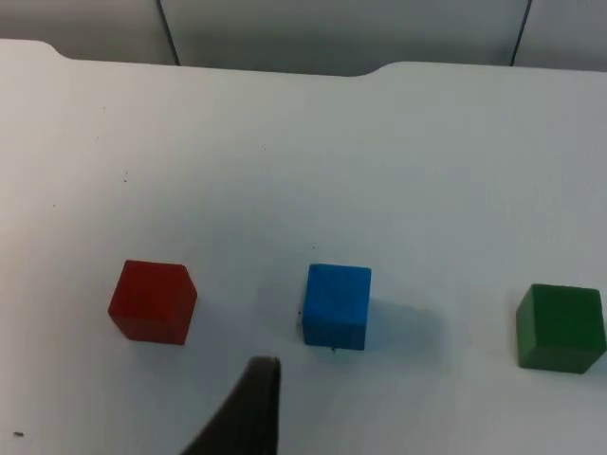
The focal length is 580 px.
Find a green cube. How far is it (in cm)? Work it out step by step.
Pixel: (560, 318)
Endpoints: (557, 371), (565, 286)
Size in pixels = sqrt((565 - 557)^2 + (371 - 286)^2) = 85 px
Actual size ≈ 6.6 cm
Distance = focal length * actual size / size in pixels = 580 * 6.6 / 85 = 45.0 cm
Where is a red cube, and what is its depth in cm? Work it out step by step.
Pixel: (153, 303)
Endpoints: (112, 298), (193, 305)
Size in pixels = sqrt((193 - 112)^2 + (305 - 298)^2) = 81 px
Actual size ≈ 6.7 cm
Distance = focal length * actual size / size in pixels = 580 * 6.7 / 81 = 48.0 cm
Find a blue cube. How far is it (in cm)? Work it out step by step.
Pixel: (336, 305)
Endpoints: (332, 347), (339, 265)
Size in pixels = sqrt((339 - 332)^2 + (347 - 265)^2) = 82 px
Actual size ≈ 6.7 cm
Distance = focal length * actual size / size in pixels = 580 * 6.7 / 82 = 47.4 cm
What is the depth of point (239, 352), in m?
0.472
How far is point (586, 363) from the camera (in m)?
0.426
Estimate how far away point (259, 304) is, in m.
0.494
